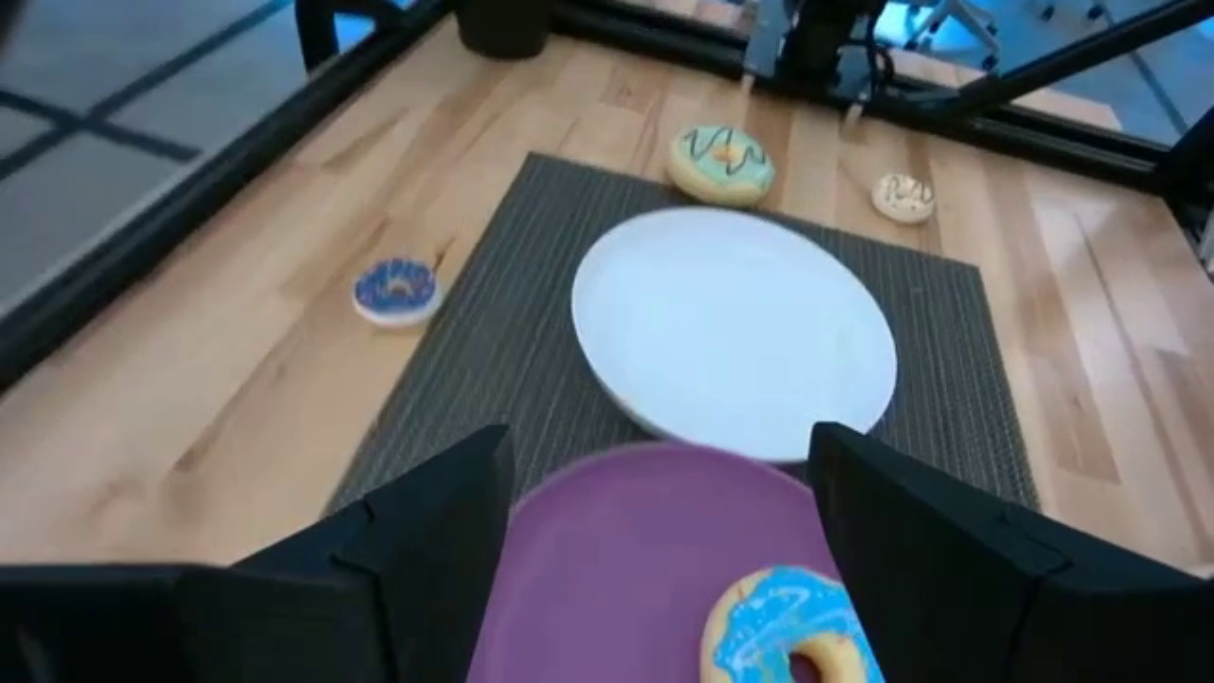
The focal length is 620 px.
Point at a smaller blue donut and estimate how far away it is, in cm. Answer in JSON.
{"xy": [393, 287], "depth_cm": 35.1}
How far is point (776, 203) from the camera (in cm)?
48.8
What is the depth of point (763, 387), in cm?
35.5
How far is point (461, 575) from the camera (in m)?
0.081
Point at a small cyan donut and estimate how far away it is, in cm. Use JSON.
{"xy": [717, 164], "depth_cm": 45.8}
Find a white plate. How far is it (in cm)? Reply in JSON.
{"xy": [735, 340], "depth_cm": 37.8}
